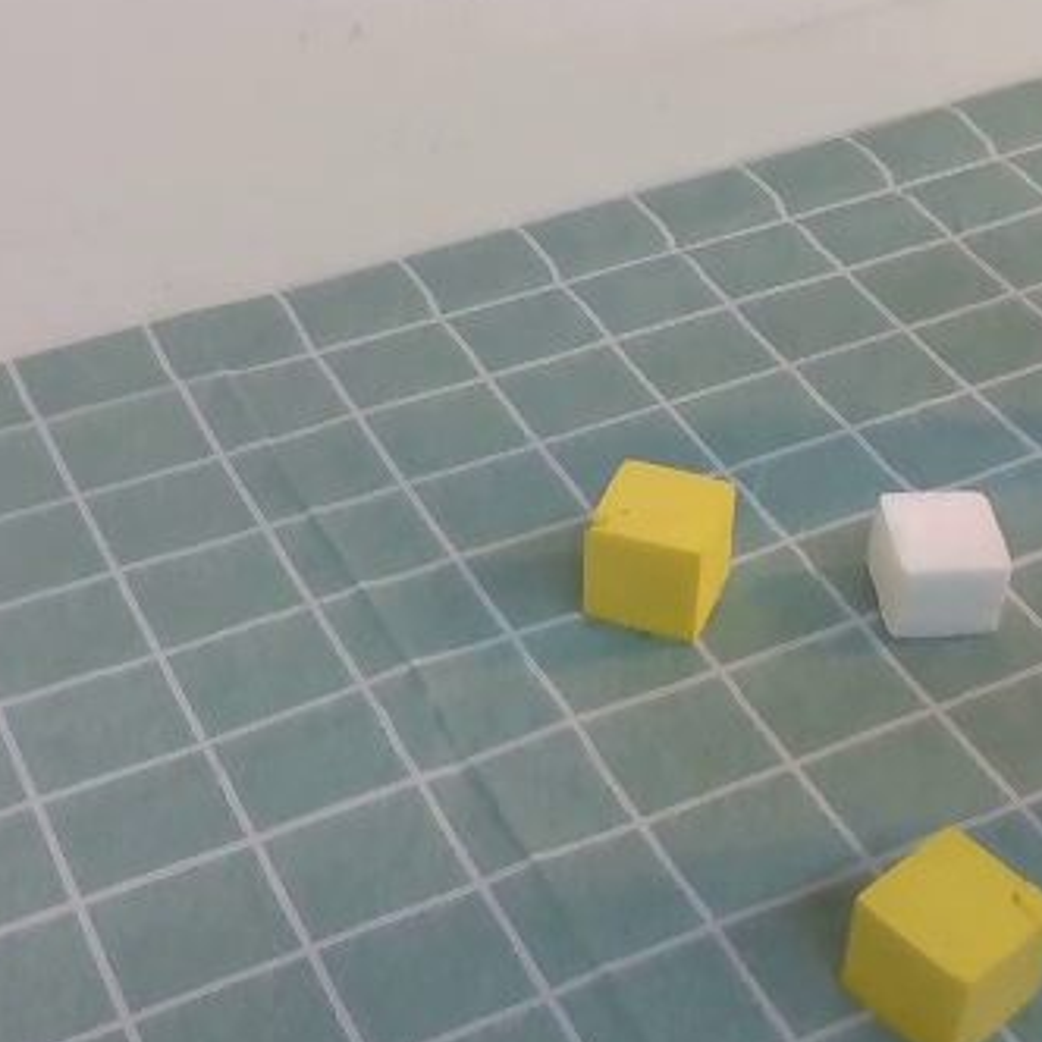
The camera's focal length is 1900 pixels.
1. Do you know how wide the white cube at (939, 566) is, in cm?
Somewhere near 4 centimeters.
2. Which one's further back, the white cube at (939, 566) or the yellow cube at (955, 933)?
The white cube, I'd say.
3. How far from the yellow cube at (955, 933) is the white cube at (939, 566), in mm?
Looks like 139 millimeters.
